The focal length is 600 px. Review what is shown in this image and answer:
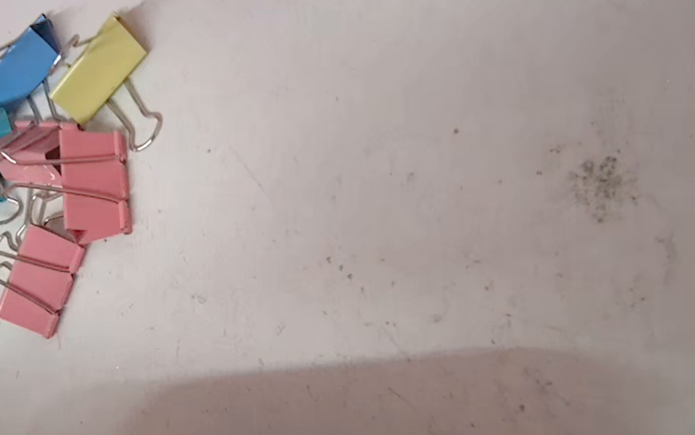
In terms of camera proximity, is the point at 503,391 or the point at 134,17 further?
the point at 134,17

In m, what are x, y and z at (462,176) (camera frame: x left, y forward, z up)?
(-0.040, 0.258, 0.013)

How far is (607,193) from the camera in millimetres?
244

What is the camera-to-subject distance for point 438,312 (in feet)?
0.808

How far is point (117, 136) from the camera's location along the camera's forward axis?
30.2 cm

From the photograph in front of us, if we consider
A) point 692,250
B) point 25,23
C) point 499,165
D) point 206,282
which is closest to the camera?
point 692,250

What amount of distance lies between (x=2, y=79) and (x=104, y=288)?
0.139m

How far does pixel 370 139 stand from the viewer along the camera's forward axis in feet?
0.891

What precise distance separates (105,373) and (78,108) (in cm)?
13.5

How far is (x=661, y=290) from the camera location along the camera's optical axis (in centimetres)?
23.2

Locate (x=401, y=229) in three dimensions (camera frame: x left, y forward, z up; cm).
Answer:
(-1.9, 25.8, -0.6)

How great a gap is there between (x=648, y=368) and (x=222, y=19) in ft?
0.746

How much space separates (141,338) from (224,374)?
0.050 m

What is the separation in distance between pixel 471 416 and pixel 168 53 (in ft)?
0.719

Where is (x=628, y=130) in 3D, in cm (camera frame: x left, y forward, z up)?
(-9.1, 24.8, 2.5)

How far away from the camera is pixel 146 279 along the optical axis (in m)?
0.286

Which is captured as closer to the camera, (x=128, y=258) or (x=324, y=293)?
(x=324, y=293)

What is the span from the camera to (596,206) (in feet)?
0.799

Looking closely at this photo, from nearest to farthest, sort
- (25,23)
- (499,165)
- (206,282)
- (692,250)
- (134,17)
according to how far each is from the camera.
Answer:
(692,250) < (499,165) < (206,282) < (134,17) < (25,23)

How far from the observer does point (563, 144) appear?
252 millimetres

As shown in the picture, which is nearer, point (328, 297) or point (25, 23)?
point (328, 297)

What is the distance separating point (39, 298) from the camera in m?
0.292

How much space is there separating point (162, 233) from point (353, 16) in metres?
0.126
